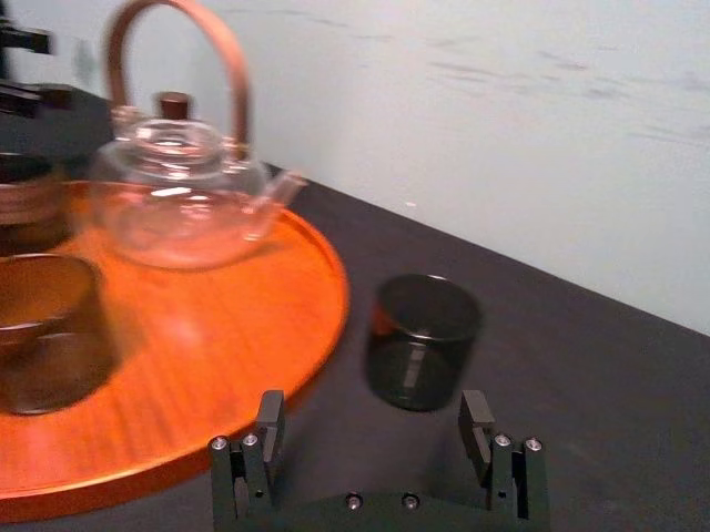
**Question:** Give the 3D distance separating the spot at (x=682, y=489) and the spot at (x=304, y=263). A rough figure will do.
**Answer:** It's about 29 cm.

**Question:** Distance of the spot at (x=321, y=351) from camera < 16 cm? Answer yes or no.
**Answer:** no

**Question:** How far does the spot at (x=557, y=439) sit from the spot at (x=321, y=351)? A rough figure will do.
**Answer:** 15 cm

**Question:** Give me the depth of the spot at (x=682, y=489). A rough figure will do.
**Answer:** Depth: 24 cm.

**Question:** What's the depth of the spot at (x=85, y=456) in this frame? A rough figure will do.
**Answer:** Close to 21 cm.

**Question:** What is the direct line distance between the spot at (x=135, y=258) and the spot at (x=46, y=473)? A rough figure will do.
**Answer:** Around 17 cm, point to point.

